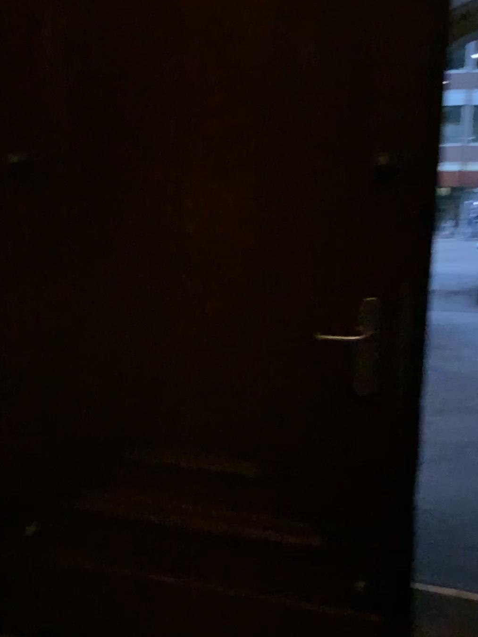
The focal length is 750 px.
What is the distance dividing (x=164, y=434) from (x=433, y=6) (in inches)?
50.4

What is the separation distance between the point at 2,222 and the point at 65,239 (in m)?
0.21

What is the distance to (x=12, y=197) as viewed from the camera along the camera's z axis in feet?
7.01

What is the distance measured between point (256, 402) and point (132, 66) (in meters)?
0.94

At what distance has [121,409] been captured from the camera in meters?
2.13

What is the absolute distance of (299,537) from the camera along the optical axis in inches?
78.7

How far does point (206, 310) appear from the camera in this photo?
2007mm

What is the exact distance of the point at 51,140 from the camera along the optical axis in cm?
206

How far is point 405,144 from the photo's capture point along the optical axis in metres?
1.74

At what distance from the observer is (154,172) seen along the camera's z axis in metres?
1.99

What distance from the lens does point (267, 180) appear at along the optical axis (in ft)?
6.19

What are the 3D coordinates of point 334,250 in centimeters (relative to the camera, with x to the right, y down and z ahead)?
(24, -17, 185)

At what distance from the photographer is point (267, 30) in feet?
5.99

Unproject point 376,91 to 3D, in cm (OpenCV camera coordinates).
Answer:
(32, -53, 174)

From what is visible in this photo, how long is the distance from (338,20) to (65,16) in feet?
2.40

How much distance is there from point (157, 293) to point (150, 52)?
0.62 metres

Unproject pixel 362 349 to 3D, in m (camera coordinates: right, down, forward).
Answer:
(0.30, 0.08, 1.83)
